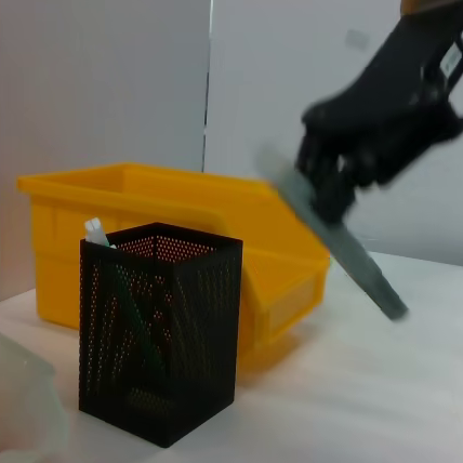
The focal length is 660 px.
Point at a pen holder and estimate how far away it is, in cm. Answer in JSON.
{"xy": [159, 334], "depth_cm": 36.4}
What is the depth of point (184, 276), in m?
0.360
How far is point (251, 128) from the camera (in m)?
0.882
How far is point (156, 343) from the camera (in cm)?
36.6
